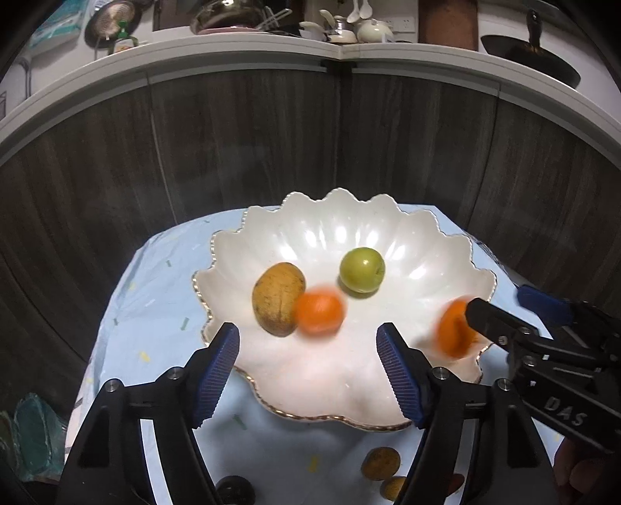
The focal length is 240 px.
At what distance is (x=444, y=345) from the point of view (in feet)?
0.468

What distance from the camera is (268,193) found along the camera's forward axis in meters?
0.534

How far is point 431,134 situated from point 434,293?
34.1cm

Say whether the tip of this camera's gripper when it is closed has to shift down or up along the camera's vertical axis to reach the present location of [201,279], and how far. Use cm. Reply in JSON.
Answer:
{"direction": "up", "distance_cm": 2.2}

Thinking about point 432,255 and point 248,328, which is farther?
point 432,255

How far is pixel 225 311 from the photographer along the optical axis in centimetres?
19.4

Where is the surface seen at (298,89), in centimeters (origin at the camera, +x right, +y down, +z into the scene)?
(-2.0, -38.6, 42.5)

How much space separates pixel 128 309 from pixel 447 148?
584 millimetres

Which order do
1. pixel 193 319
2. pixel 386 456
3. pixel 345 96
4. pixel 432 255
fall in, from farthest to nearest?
pixel 345 96 > pixel 432 255 > pixel 193 319 > pixel 386 456

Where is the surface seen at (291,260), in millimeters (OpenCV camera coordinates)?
(-20, -4, 291)

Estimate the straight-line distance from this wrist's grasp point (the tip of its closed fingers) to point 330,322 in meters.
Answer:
0.066

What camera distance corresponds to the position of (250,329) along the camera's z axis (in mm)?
206

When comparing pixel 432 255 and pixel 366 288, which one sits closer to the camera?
pixel 366 288

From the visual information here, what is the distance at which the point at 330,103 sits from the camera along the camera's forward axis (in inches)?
19.64

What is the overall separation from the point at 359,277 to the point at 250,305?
111 mm

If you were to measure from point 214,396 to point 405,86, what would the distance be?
0.558 metres

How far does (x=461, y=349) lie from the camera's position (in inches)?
5.25

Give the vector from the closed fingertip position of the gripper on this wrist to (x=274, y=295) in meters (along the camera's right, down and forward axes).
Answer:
(-0.029, -0.007, 0.080)

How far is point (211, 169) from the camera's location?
1.346 ft

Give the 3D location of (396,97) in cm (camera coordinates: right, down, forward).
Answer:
(18.8, -35.4, 39.2)

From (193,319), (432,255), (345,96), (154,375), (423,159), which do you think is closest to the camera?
(154,375)

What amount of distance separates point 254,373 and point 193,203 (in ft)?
1.276

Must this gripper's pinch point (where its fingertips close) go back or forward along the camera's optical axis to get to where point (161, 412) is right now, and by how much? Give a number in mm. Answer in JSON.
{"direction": "back", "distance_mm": 79}

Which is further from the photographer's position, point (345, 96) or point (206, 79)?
point (345, 96)

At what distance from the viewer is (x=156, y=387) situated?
2.44 inches

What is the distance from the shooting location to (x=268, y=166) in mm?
494

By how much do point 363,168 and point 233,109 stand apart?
34.6 centimetres
